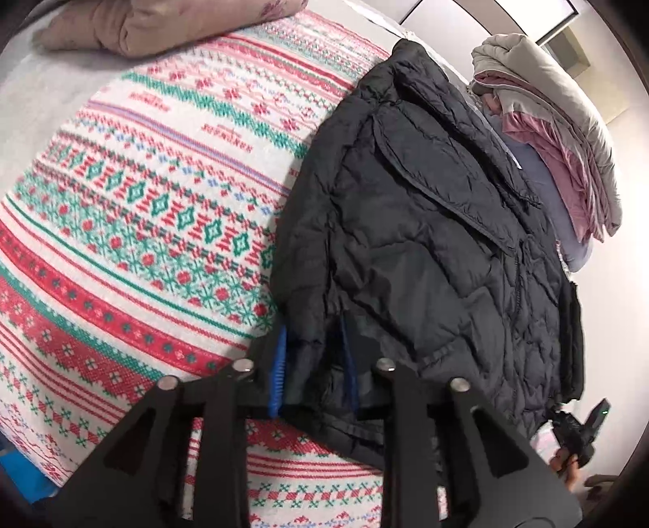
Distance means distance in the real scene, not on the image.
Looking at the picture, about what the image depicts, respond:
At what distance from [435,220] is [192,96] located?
0.207 m

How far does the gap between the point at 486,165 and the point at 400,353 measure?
1.068 feet

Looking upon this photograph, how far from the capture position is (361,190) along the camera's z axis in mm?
160

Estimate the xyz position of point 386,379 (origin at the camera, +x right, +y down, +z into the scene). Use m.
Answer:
(0.023, 0.040, 0.071)

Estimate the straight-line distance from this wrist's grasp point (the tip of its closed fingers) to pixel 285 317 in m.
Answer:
0.023

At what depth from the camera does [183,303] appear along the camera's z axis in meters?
0.102

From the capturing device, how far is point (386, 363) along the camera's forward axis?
0.078 meters

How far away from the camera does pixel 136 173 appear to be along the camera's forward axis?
4.19 inches

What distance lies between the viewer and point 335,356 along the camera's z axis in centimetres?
11.6

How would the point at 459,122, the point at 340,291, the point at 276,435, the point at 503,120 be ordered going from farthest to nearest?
the point at 503,120 → the point at 459,122 → the point at 340,291 → the point at 276,435

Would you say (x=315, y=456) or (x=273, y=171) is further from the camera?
(x=273, y=171)

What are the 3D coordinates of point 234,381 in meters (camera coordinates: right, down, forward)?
(-0.026, 0.040, 0.069)

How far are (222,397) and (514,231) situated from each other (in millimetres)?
304

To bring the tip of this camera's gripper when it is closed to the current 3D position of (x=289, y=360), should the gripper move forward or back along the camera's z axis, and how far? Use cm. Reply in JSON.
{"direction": "back", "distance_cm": 2.5}

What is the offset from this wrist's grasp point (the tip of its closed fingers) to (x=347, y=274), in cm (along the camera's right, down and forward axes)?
(1.8, -2.5, 0.5)

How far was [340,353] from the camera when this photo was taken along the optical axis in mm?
116

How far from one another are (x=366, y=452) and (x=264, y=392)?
0.085 meters

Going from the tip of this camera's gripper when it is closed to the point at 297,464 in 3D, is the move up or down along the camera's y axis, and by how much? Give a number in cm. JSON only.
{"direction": "down", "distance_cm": 7.4}

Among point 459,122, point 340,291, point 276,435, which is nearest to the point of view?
point 276,435

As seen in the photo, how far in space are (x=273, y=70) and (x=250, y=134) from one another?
0.104 metres

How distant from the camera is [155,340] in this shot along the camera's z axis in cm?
9.1

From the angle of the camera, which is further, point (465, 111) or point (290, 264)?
point (465, 111)

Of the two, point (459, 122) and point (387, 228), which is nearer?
point (387, 228)

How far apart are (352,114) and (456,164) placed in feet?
0.448

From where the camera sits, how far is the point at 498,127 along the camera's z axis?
19.99 inches

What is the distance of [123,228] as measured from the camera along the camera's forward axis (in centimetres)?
9.7

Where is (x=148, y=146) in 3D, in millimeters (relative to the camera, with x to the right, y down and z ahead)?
(-99, -66, 114)
